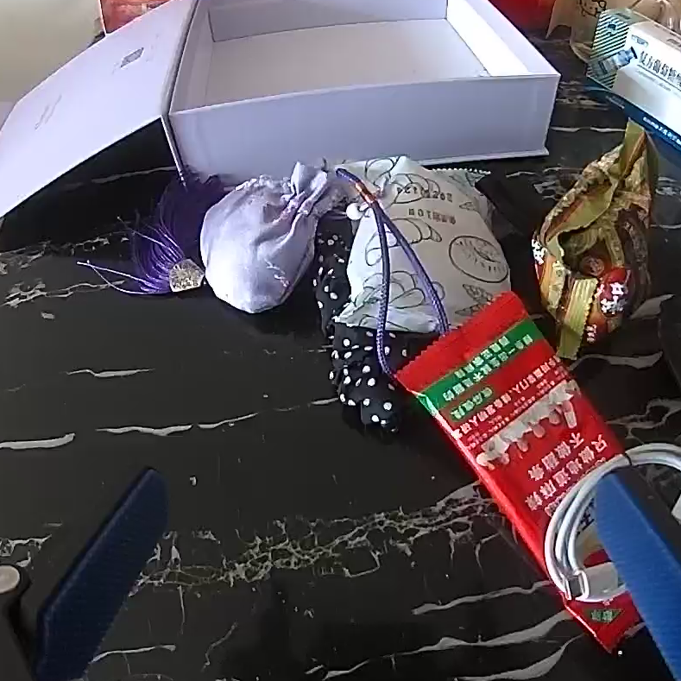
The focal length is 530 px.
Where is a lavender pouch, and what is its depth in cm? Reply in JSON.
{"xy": [266, 239], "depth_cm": 22.4}
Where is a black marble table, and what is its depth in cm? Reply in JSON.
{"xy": [217, 443], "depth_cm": 20.7}
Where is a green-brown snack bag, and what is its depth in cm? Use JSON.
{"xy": [597, 253], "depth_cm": 18.3}
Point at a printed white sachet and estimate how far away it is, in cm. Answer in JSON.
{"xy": [434, 244], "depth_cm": 21.4}
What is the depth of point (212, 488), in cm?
19.5
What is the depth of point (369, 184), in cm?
22.9
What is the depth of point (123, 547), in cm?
8.5
